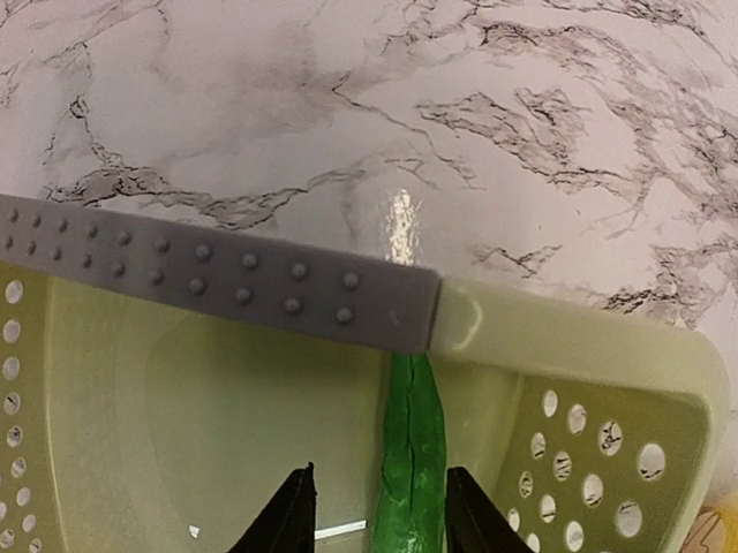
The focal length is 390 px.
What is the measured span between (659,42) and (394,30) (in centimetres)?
14.5

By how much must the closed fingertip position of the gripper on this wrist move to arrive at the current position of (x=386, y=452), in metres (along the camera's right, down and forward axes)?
(0.002, -0.001, 0.020)

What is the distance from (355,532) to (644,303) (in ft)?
0.49

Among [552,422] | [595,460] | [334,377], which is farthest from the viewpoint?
[334,377]

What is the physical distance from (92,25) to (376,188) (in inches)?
6.51

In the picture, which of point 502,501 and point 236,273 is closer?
point 236,273

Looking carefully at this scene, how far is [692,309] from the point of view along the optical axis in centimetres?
14.1

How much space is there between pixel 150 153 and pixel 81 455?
13.0cm

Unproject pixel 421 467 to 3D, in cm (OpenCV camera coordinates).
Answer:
(1.3, 5.4, 10.7)

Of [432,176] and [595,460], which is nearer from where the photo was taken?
[595,460]

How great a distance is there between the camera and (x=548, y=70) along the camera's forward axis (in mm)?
136

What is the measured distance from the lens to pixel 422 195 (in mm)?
134

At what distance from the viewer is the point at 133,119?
127 mm

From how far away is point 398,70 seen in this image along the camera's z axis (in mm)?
133

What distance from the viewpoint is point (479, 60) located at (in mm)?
135

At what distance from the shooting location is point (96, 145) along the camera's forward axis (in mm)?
126

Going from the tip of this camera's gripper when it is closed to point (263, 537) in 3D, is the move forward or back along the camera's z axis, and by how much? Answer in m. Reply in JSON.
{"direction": "back", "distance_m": 0.032}

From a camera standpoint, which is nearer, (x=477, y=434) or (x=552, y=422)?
(x=552, y=422)

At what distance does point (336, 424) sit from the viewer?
5.01 inches

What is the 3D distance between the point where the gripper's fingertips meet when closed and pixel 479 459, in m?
0.05

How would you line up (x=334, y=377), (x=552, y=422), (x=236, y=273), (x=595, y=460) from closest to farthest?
(x=236, y=273)
(x=595, y=460)
(x=552, y=422)
(x=334, y=377)

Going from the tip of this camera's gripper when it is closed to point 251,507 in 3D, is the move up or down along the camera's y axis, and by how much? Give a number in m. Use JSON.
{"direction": "down", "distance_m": 0.032}

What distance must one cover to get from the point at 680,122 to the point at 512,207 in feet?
0.37

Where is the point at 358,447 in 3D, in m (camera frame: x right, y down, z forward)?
(-0.006, 0.057, 0.127)

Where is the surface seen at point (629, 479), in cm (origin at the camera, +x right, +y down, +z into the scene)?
(5.8, 4.5, 6.9)

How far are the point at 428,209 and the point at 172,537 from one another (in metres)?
0.17

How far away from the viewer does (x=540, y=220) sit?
13.6 centimetres
